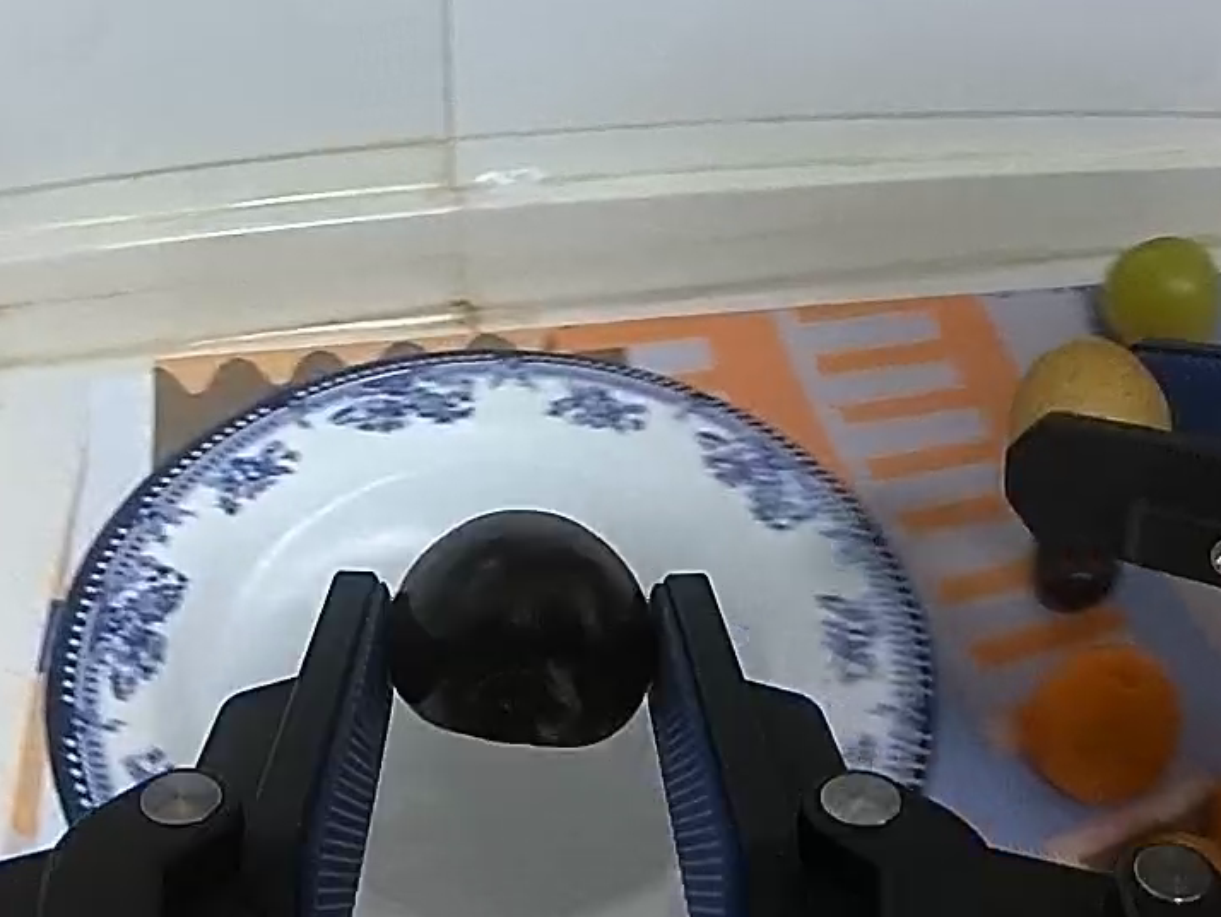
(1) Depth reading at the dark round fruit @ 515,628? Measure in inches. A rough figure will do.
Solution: Depth: 4 inches.
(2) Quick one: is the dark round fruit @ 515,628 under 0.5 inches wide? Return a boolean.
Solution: false
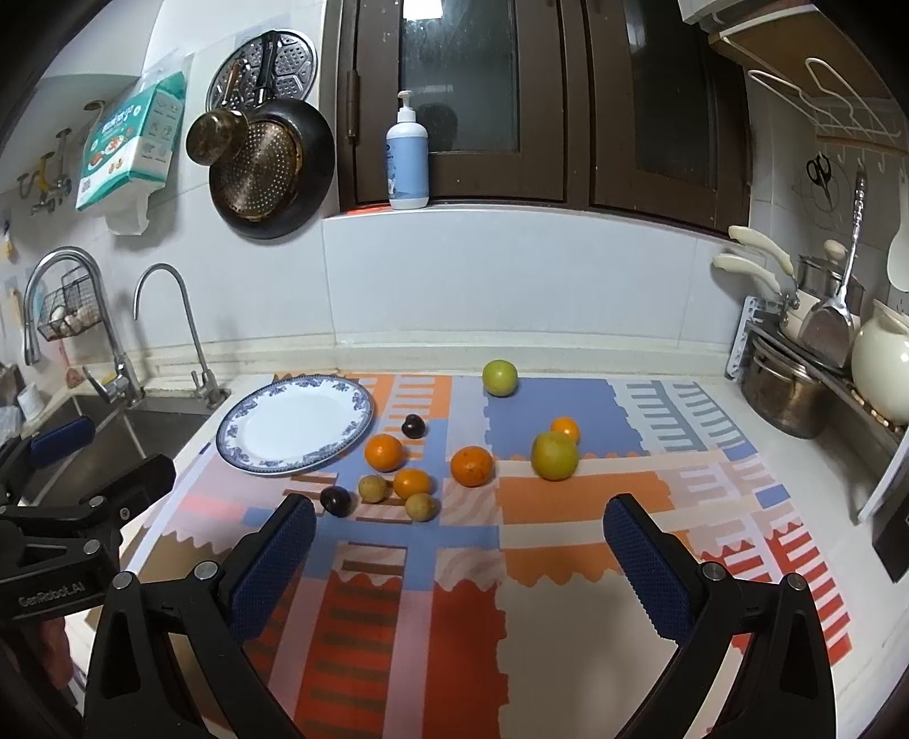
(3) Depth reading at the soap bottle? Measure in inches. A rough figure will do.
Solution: Depth: 15 inches.
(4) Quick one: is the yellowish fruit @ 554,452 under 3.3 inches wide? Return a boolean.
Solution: true
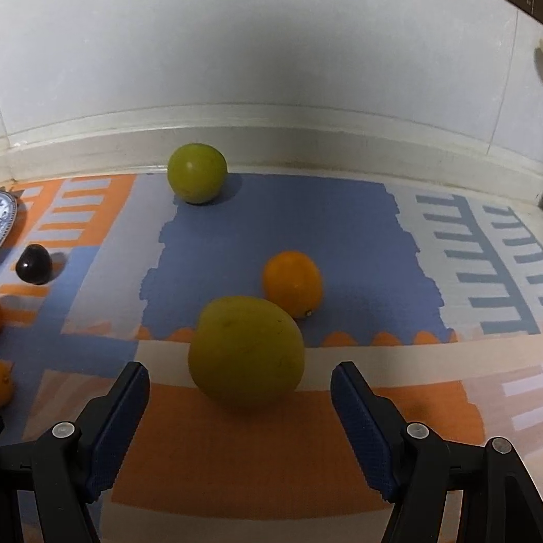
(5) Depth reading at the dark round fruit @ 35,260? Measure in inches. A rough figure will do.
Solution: Depth: 7 inches.
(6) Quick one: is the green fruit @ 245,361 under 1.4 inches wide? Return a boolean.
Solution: false
